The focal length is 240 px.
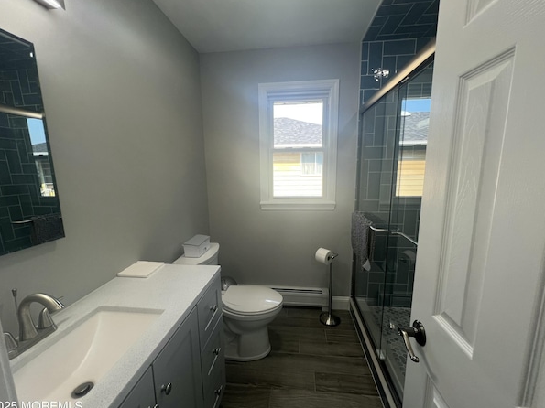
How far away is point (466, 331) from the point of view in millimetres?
551

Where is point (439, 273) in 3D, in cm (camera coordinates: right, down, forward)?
(46, 19, 66)

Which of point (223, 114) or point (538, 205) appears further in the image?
point (223, 114)

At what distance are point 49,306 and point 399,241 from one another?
192cm

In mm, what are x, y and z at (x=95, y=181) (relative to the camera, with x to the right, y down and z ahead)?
(-849, -107, 1173)

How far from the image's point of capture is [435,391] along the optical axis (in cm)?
68

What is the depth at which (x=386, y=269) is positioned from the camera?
183 centimetres

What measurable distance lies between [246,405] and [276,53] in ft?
8.92

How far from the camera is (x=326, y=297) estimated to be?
2.47 metres

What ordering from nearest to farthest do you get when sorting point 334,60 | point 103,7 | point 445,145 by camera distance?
point 445,145 → point 103,7 → point 334,60

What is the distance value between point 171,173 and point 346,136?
5.10 ft

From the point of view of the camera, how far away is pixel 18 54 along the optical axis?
0.85m

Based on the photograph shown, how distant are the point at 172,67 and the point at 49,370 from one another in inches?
74.6

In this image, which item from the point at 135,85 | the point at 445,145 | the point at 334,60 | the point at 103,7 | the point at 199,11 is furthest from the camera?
the point at 334,60

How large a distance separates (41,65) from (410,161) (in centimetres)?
191

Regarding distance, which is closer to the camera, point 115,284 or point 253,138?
point 115,284

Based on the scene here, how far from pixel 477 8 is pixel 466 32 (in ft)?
0.14

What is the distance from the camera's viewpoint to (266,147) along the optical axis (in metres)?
2.34

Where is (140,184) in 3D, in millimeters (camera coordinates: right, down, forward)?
(-803, -119, 1486)

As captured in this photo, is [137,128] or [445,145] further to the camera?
[137,128]

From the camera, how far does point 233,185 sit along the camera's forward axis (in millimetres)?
2443

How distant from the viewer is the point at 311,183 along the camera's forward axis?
2410 mm

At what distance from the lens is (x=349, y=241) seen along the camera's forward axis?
240 cm
